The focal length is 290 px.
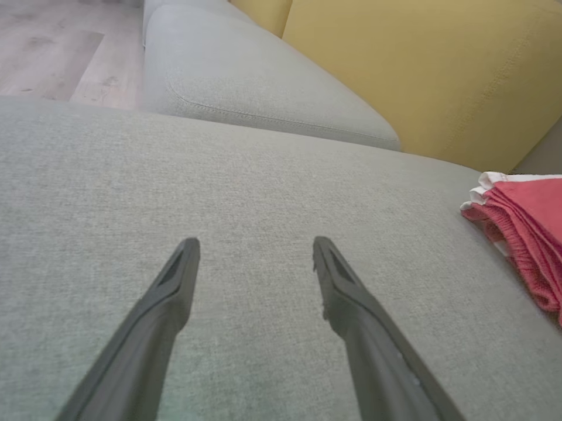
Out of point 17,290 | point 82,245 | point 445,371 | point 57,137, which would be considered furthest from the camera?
point 57,137

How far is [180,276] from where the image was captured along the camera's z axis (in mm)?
81

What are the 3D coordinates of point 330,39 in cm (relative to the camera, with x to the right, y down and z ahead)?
(17.9, -62.7, 107.9)

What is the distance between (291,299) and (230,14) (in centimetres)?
156.7

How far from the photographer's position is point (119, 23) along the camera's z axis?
82.36 inches

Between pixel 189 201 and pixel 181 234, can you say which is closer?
pixel 181 234

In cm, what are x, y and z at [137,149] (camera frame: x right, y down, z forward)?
(-11.6, -4.9, 22.3)

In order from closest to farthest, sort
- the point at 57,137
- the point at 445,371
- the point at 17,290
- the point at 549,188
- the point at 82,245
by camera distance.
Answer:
the point at 17,290, the point at 82,245, the point at 445,371, the point at 57,137, the point at 549,188

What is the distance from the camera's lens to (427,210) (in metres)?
0.305

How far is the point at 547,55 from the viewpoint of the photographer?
0.577m

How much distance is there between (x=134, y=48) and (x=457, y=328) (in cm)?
213.6

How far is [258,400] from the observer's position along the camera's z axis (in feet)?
0.379

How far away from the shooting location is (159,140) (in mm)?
249

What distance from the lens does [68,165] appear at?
18.1 centimetres

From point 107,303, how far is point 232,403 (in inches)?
2.80

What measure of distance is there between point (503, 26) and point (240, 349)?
2.543ft

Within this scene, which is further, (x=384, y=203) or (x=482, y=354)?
(x=384, y=203)

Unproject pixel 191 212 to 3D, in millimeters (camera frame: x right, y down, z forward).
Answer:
(-59, 1, 183)

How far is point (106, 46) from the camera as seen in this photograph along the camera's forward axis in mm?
1597

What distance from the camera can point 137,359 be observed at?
2.24 inches

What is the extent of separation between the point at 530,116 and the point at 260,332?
0.811 m

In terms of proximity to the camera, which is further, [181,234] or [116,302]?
[181,234]

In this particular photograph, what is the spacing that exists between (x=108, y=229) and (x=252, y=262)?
85 millimetres
